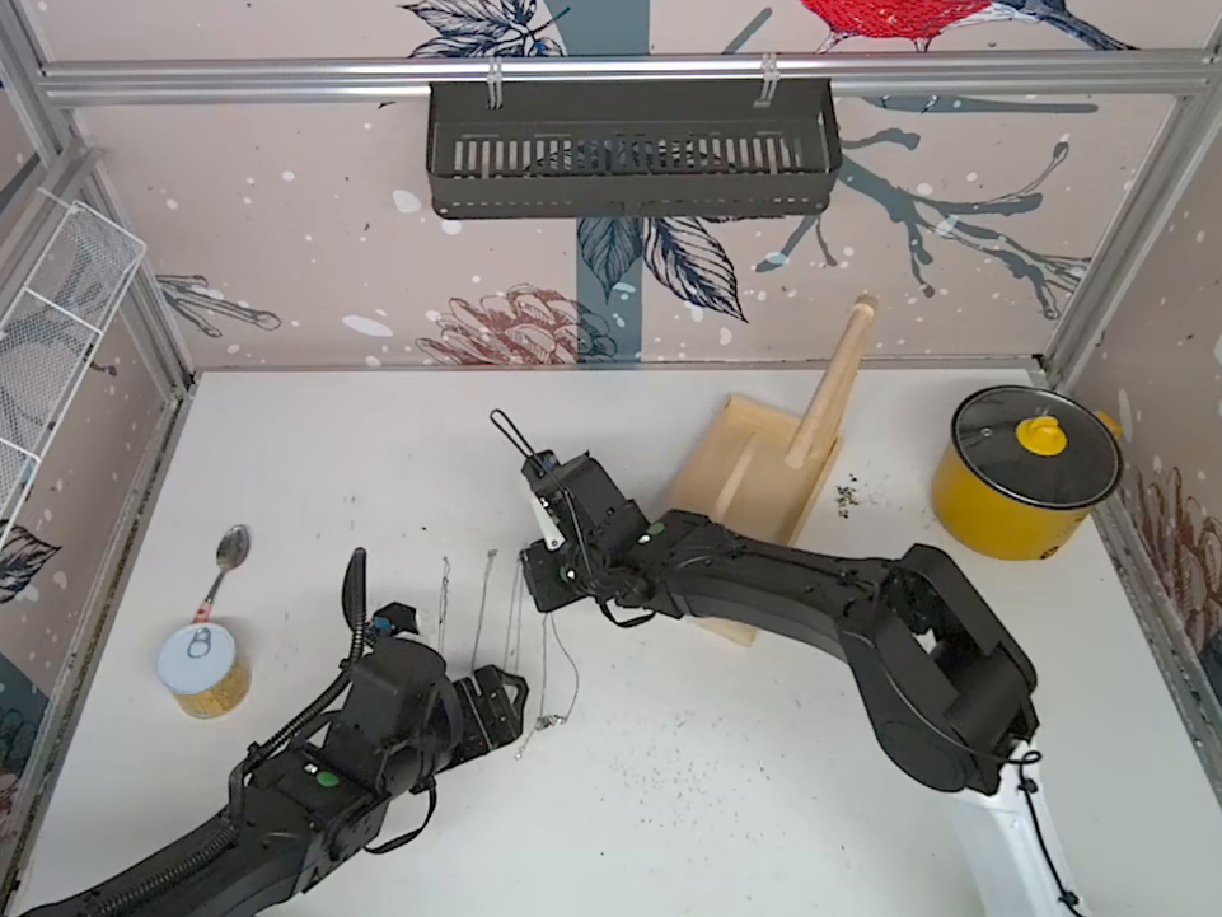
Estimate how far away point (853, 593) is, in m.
0.59
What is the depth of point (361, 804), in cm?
63.3
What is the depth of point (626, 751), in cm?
90.1
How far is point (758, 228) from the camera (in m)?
1.13
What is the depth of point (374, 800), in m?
0.65
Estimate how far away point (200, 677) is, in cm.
89.8
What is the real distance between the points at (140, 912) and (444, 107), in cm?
75.0
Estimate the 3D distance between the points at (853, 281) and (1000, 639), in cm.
69.1
